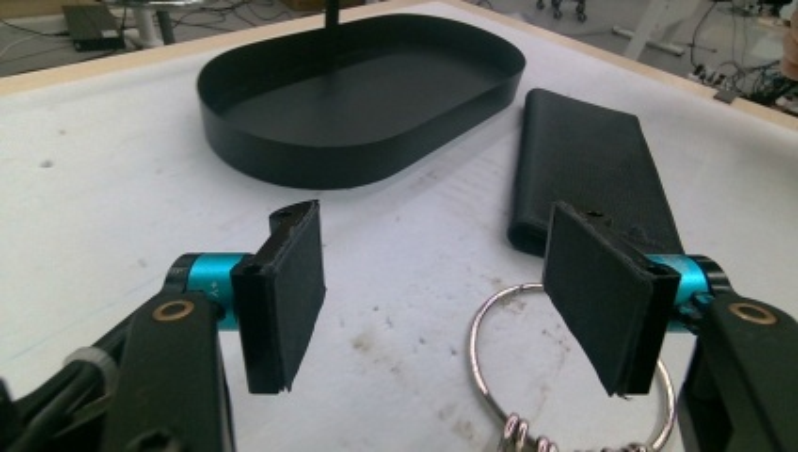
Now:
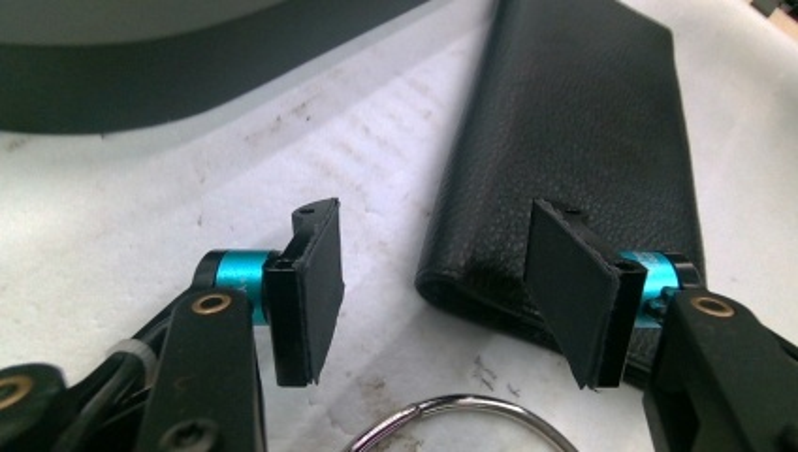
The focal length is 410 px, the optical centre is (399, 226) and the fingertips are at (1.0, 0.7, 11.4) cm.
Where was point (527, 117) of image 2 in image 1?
[551, 162]
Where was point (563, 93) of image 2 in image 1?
[571, 153]
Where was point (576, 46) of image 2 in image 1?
[574, 129]
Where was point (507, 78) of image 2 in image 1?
[536, 146]
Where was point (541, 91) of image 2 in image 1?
[556, 153]
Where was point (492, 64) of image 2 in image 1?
[527, 143]
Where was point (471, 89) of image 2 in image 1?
[518, 159]
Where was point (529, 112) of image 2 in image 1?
[552, 160]
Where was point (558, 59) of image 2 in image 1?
[564, 136]
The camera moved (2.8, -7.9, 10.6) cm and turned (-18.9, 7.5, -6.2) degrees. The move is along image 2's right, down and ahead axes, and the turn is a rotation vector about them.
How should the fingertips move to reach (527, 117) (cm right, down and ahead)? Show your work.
Same point in image 1: (551, 162)
Lens distortion: small
Without the rotation = (551, 162) rotated by (18.9, -7.5, 6.2) degrees = (519, 32)
Parallax in y = 32 - 117 = -85 px
Pixels from centre = 32 - 226 = -194 px
Depth = (focal length * move down - pixels from centre * move ahead) / parallax = (410 * (-7.9) - (-194) * 10.6) / (-85) = (-3239 - (-2056.4)) / (-85) = -1182.6 / (-85) = 13.9 cm
Right of the camera = (x - centre x) * depth / focal length = (527 - 399) * 13.9 / 410 = 4.3 cm
Down from the camera = (y - centre y) * depth / focal length = (117 - 226) * 13.9 / 410 = -3.7 cm
Offset = (right, down, depth) - fingertips = (4.3, -3.7, 13.9) - (1.0, 0.7, 11.4) = (3.3, -4.4, 2.5) cm
Would the fingertips close on that exact spot? no
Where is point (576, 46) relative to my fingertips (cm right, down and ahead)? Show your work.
Same point in image 1: (574, 129)
Lens distortion: small
Without the rotation = (574, 129) rotated by (18.9, -7.5, 6.2) degrees = (550, -3)
Parallax in y = -3 - 46 = -49 px
Pixels from centre = -3 - 226 = -229 px
Depth = (focal length * move down - pixels from centre * move ahead) / parallax = (410 * (-7.9) - (-229) * 10.6) / (-49) = (-3239 - (-2427.4)) / (-49) = -811.6 / (-49) = 16.6 cm
Right of the camera = (x - centre x) * depth / focal length = (576 - 399) * 16.6 / 410 = 7.2 cm
Down from the camera = (y - centre y) * depth / focal length = (46 - 226) * 16.6 / 410 = -7.3 cm
Offset = (right, down, depth) - fingertips = (7.2, -7.3, 16.6) - (1.0, 0.7, 11.4) = (6.2, -8.0, 5.2) cm
Would the fingertips close on that exact spot? no
